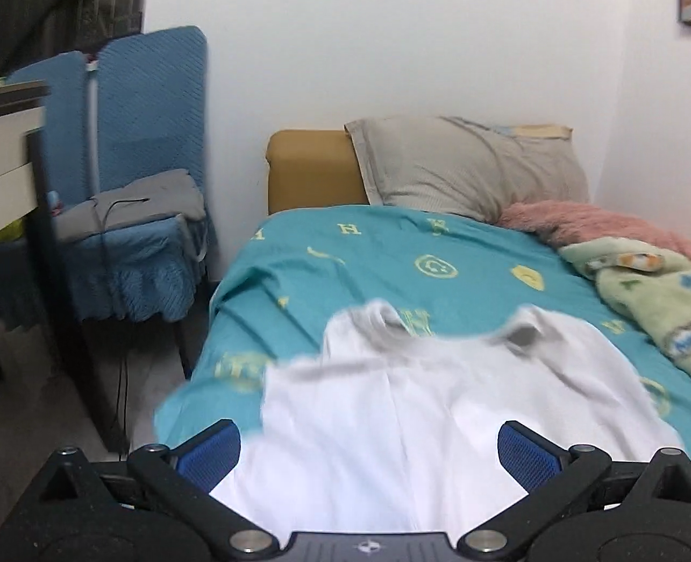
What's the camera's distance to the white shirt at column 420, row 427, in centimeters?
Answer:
Roughly 27.4 centimeters.
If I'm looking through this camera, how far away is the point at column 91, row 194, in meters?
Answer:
1.064 meters from the camera.
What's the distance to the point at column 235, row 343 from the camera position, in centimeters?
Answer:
It's about 41.0 centimeters away.
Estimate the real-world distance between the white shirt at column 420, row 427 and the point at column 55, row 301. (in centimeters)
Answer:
I get 61.4 centimeters.
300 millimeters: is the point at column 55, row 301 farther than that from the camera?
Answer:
yes
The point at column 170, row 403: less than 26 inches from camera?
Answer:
yes
